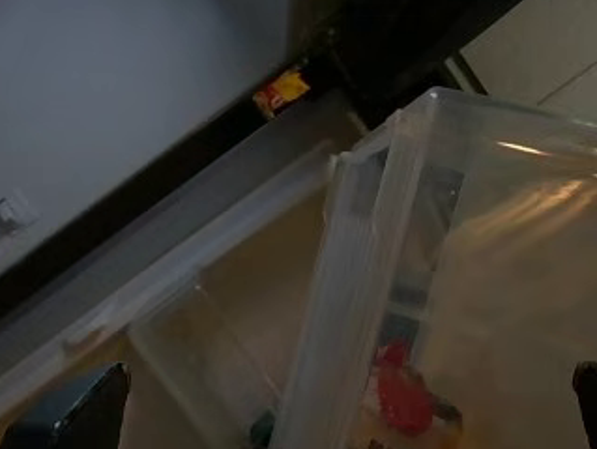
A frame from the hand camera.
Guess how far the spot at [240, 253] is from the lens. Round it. 0.59 meters
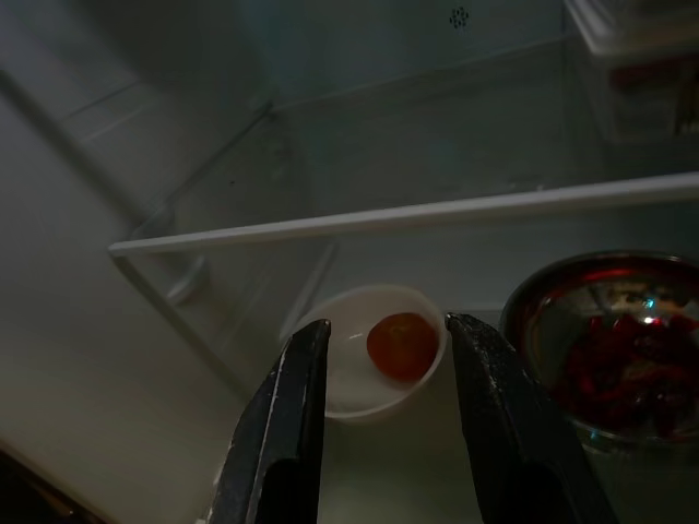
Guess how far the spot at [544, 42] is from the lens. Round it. 0.38 meters
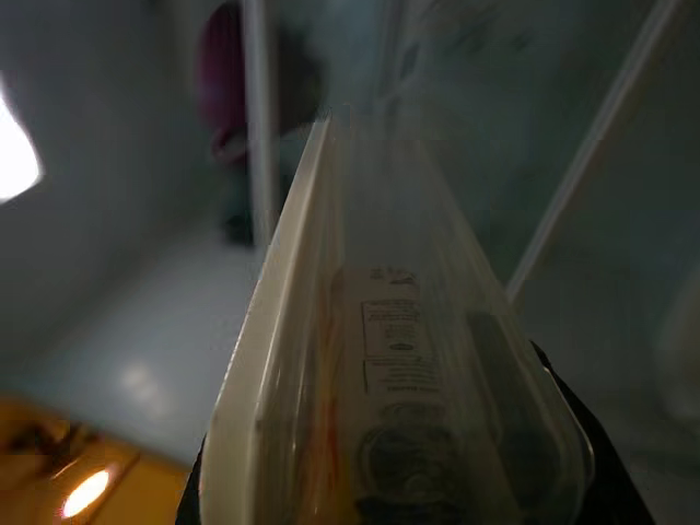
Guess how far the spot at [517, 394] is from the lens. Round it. 0.07 meters
